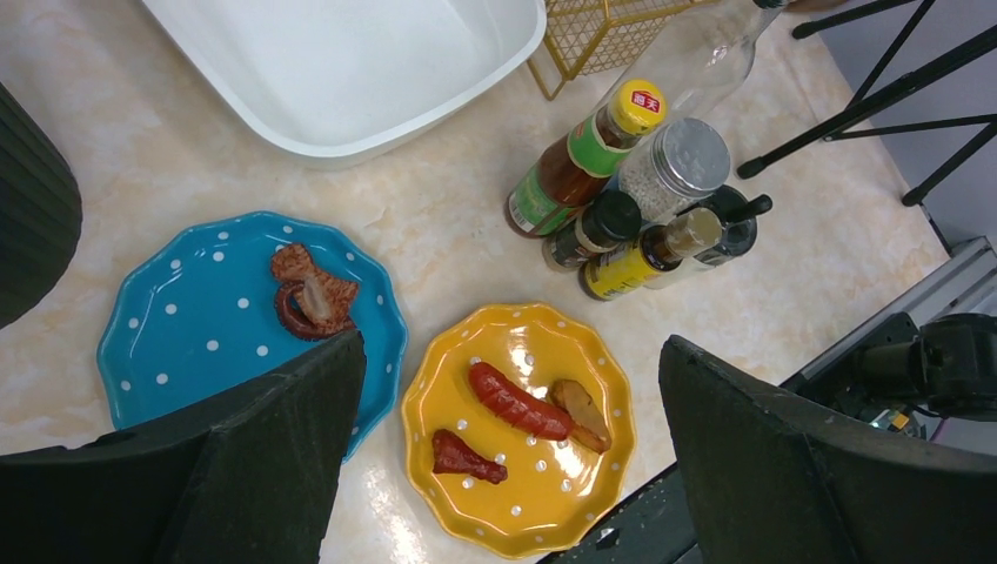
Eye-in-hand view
Query: Which direction and how far sideways to align the fingertips with the blue plate at <195, 335>? No need to be exact.
Result: left: 22 cm
Query: how far forward must the claw go to be level with the yellow dotted plate at <528, 516>
No need to be exact.
Result: 4 cm
Query: 30 cm forward along the gripper axis — would that still leave it short of the blue plate at <195, 335>? Yes or no?
Result: no
Query: How far does the TCP still need to travel forward to reach the level of the sausage at <517, 408>? No need to be exact.
Result: 10 cm
Query: The yellow dotted plate at <528, 516> left of the gripper? Yes or no?
Result: no
